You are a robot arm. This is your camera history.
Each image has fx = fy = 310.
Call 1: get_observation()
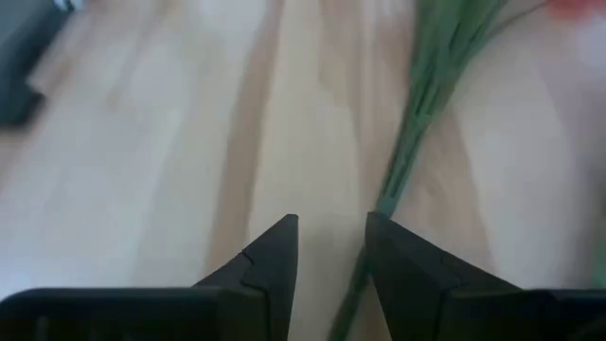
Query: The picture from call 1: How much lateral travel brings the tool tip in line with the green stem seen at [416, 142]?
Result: 38 mm to the right
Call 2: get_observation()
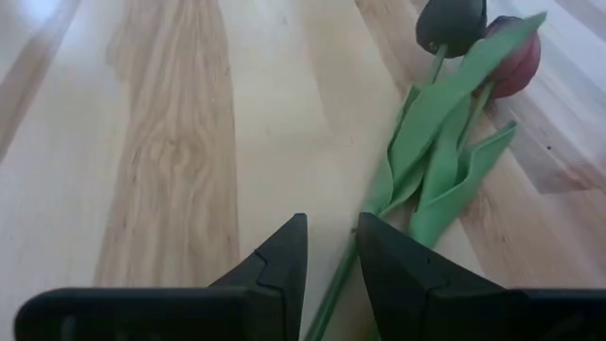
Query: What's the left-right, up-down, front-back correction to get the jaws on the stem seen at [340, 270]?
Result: 2 mm to the right, 13 mm down and 9 mm back
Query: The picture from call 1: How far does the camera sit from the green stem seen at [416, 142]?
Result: 132 mm
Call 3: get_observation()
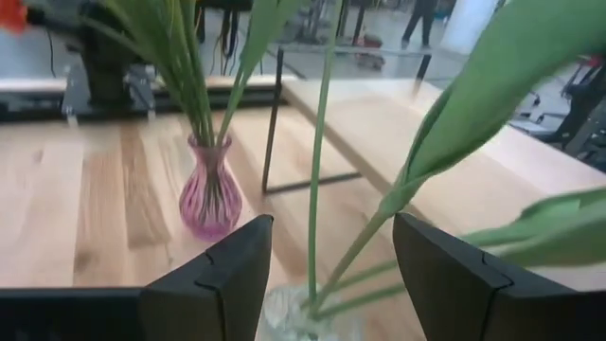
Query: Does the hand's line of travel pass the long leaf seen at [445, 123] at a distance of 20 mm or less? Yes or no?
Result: no
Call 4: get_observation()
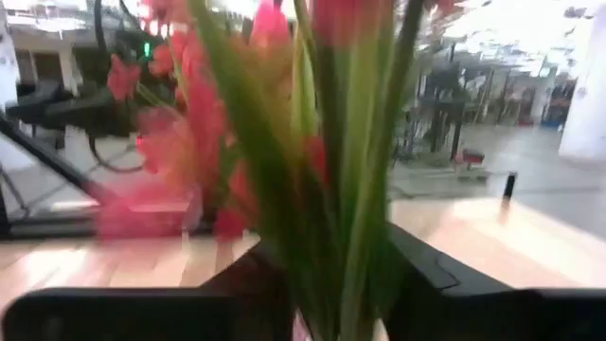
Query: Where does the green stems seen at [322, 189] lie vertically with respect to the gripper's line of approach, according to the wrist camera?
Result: 23 mm up
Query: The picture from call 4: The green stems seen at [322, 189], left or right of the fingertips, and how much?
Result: 6 mm to the left
